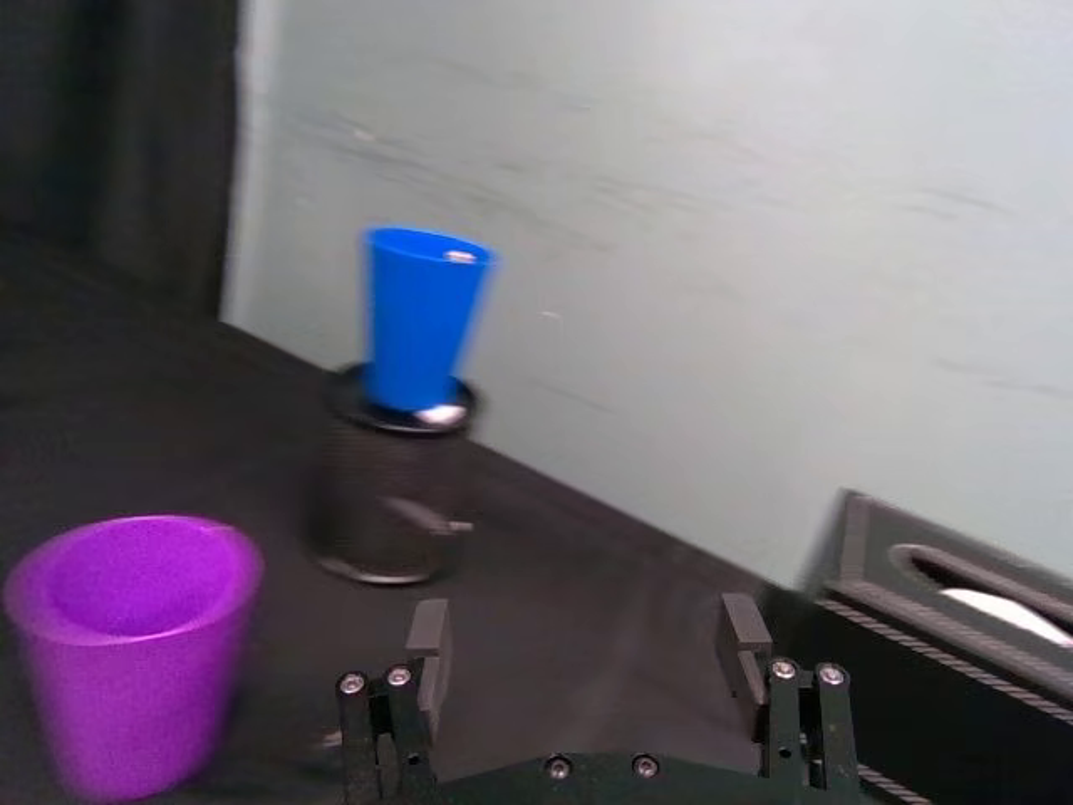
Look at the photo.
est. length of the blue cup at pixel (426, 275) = 3.7 in
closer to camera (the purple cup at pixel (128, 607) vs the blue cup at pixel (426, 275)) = the purple cup
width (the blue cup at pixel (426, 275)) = 1.9 in
